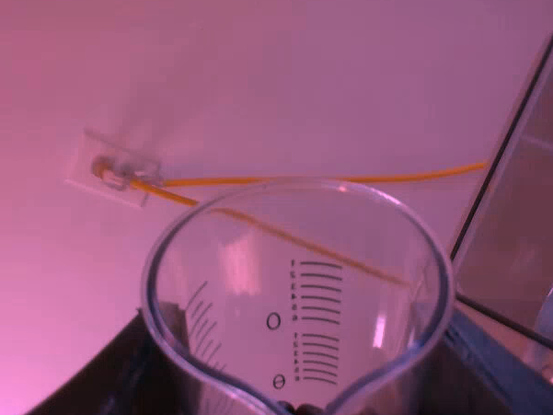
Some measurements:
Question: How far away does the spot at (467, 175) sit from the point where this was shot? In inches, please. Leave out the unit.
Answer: 39.0

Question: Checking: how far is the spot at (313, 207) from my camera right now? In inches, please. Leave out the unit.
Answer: 4.6

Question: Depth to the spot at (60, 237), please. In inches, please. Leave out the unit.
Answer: 33.8

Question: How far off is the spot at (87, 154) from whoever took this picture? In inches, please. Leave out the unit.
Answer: 33.3

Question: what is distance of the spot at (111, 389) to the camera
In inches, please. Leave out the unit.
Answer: 3.3

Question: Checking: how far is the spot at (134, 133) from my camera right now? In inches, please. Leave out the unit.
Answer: 33.7

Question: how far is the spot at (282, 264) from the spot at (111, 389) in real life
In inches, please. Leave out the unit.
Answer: 2.0

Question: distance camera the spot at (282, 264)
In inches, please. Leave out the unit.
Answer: 4.9

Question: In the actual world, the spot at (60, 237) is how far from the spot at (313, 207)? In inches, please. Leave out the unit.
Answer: 32.1

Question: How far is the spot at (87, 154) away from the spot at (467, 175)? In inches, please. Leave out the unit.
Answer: 25.1

